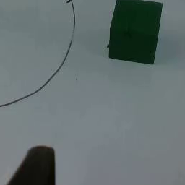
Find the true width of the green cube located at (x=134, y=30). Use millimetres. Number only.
49
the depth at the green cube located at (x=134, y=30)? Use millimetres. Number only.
445
